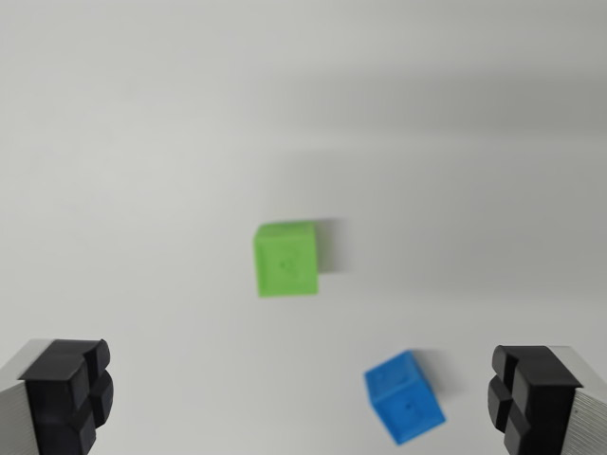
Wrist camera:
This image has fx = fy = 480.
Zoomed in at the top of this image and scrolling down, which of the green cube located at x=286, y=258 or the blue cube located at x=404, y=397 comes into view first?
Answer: the green cube
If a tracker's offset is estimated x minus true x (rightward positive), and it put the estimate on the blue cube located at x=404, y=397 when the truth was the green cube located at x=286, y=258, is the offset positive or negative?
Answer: positive
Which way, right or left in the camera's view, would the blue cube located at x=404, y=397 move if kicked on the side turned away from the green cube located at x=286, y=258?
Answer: left
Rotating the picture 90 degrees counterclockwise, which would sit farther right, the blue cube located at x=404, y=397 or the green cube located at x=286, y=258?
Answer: the blue cube
